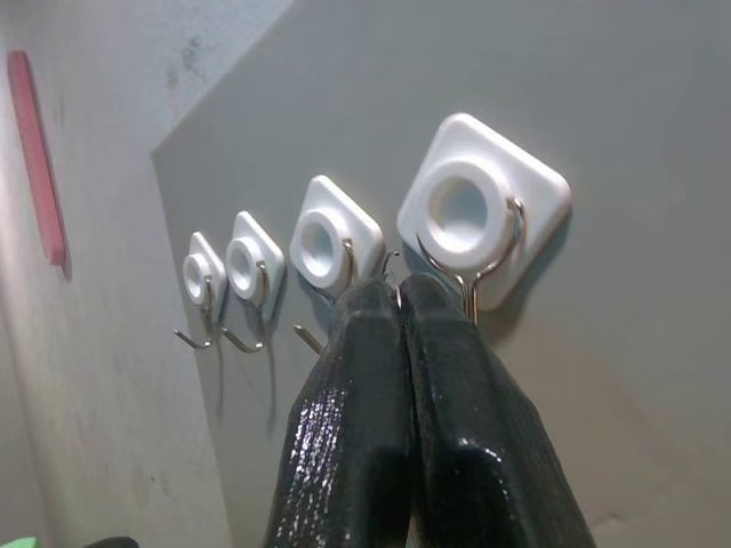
In camera coordinates, the spot at <262, 204> has a depth of 206 mm.
The actual distance between the spot at <427, 243> and the spot at <408, 367> is close to 65 mm.
The spot at <408, 367> appears at a camera distance of 70 mm.
Compared with the spot at <131, 98>, the spot at <173, 407> is farther from the lens by 58 mm.
The depth of the spot at <427, 243> is 130 mm.
